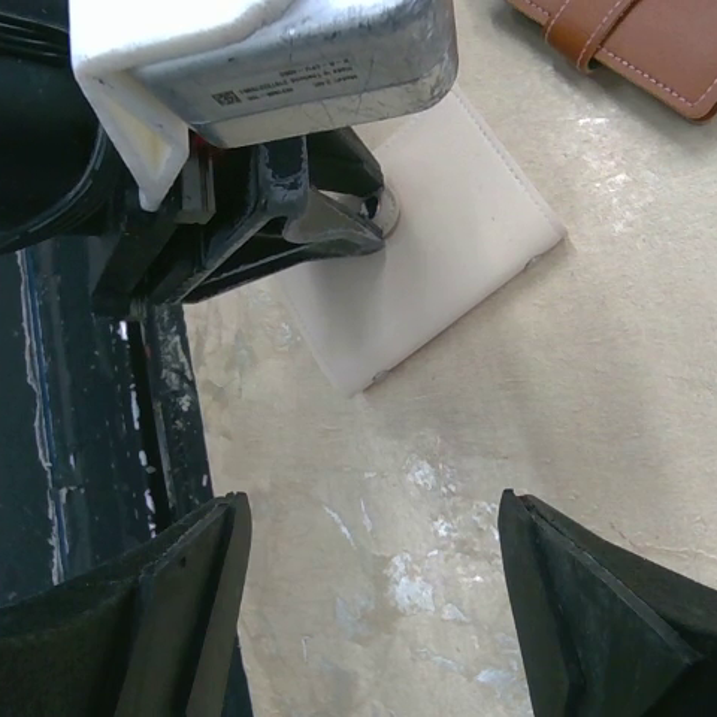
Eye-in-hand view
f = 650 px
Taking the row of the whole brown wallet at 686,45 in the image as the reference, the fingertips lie below it.
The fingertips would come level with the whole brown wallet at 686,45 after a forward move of 13.3 cm.
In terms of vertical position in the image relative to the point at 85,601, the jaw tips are further up.
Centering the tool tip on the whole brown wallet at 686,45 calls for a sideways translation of 9.9 cm to the right.
